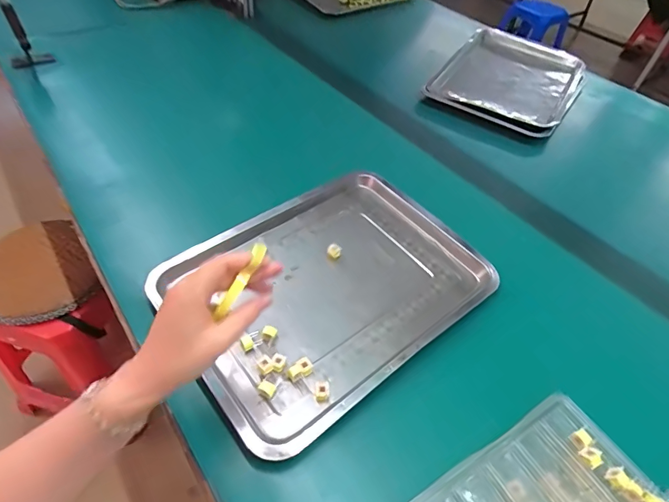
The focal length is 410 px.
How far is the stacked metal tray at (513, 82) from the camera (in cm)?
94.3
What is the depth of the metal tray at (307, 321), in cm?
54.6
